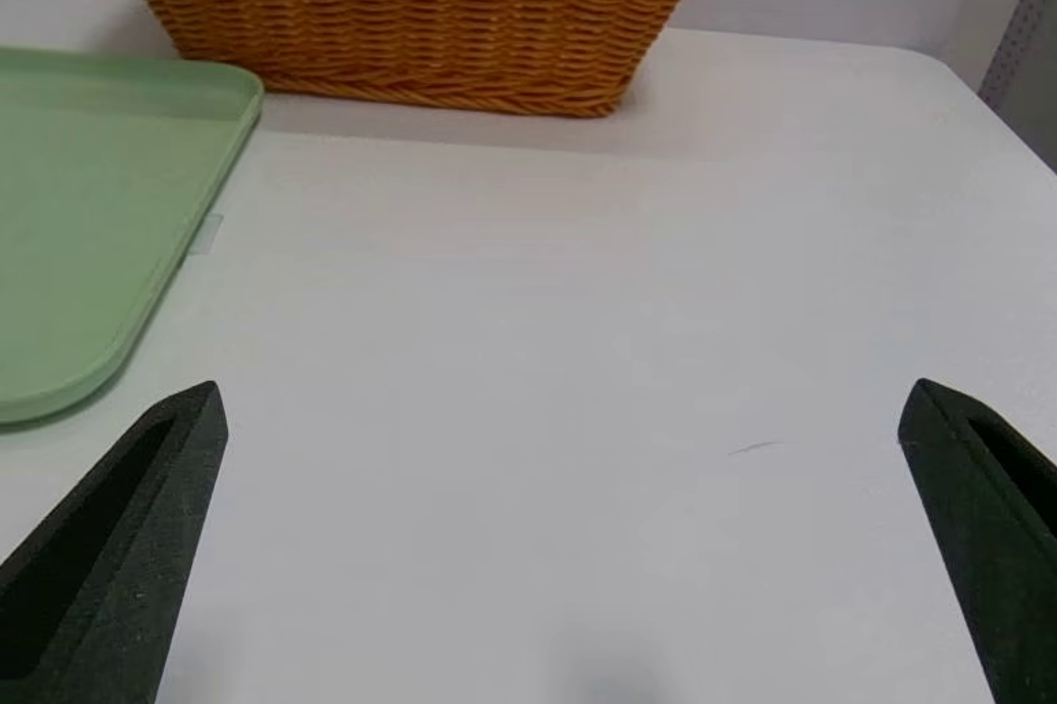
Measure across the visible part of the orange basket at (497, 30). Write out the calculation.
Physical size: about 23.7 cm
Edge pixels: (168, 34), (657, 34)
Size in the image = 657 - 168 = 489 px
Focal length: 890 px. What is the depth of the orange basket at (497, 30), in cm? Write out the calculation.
Distance = focal length * physical size / size in the image = 890 * 23.7 / 489 = 43.1 cm
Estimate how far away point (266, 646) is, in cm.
21.1
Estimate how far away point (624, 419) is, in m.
0.280
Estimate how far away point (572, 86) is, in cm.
43.9
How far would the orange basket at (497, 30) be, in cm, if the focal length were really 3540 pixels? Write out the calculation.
Distance = focal length * physical size / size in the image = 3540 * 23.7 / 489 = 171.6 cm
